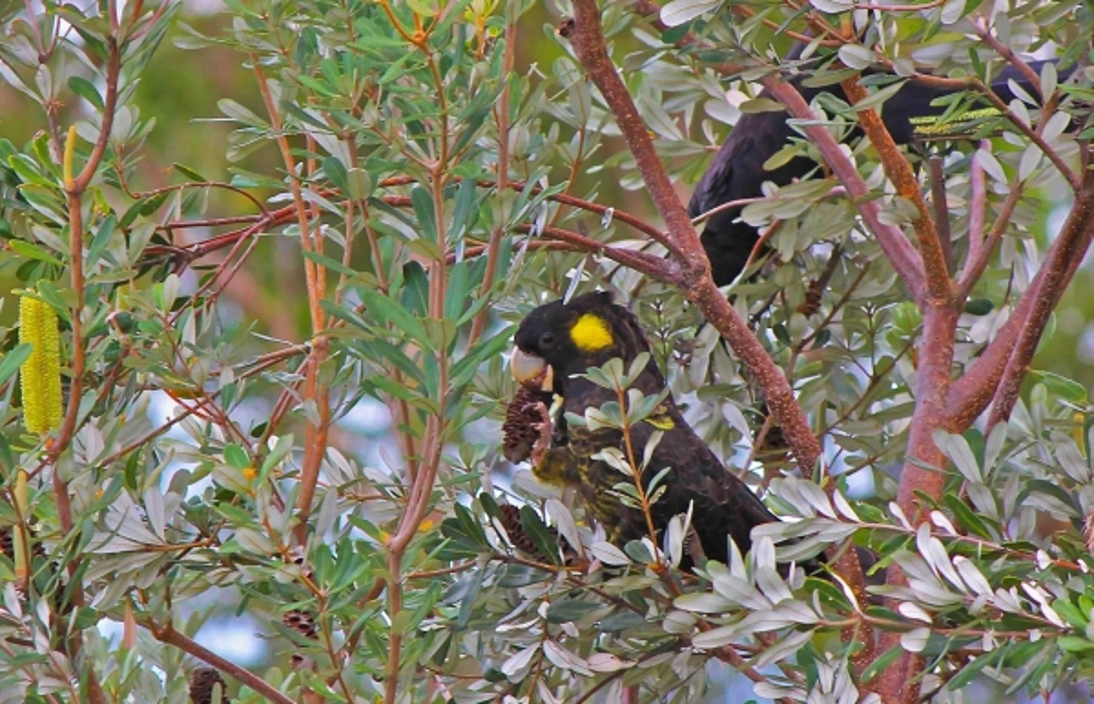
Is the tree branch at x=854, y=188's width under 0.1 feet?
yes

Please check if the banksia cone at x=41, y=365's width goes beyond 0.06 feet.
yes

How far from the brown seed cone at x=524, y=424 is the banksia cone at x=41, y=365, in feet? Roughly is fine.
2 feet

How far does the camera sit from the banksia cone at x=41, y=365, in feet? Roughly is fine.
5 feet

